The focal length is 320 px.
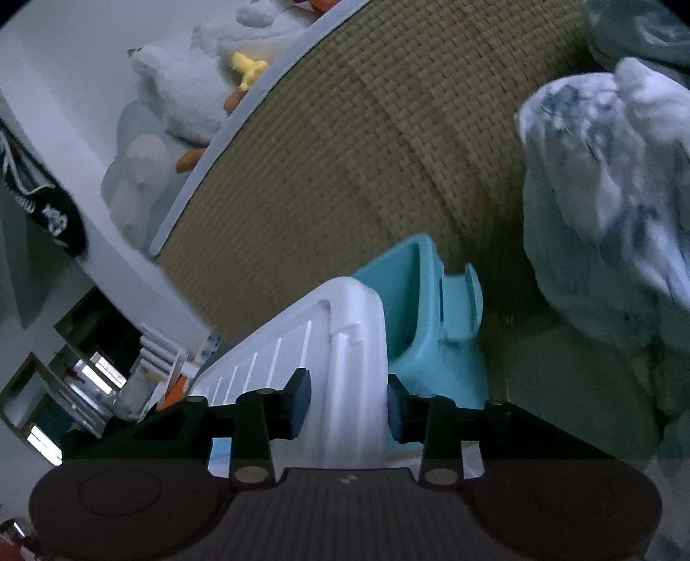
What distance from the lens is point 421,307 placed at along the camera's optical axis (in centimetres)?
23.9

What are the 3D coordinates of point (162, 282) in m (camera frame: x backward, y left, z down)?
(-0.707, 0.452, -0.060)

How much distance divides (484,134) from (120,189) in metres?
0.704

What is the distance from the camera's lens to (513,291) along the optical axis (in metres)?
0.364

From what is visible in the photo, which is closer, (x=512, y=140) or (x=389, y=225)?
(x=512, y=140)

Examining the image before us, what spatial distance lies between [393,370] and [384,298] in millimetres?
178

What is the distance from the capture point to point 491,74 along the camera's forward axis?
9.90 inches

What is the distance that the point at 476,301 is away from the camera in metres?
0.249

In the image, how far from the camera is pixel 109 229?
63.5 centimetres

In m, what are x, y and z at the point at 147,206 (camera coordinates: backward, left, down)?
(-0.544, 0.403, -0.204)

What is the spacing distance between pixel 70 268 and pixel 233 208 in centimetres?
388.8

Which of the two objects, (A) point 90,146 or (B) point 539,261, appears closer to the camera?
(B) point 539,261

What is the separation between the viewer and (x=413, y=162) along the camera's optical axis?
13.54 inches

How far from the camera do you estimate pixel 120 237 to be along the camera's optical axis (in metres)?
0.654

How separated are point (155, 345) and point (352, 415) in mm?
839

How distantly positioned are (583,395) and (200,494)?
11.73 inches

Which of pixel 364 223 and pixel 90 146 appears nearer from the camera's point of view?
pixel 364 223

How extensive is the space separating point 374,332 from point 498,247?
0.913 feet

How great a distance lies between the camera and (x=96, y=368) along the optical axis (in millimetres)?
2867

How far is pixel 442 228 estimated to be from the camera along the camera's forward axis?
0.372 metres

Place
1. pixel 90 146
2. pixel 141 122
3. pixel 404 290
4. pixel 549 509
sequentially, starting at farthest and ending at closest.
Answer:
1. pixel 90 146
2. pixel 141 122
3. pixel 404 290
4. pixel 549 509

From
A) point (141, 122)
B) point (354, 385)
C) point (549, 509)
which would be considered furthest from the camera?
point (141, 122)

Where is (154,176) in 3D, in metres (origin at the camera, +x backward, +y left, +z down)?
(-0.505, 0.368, -0.250)
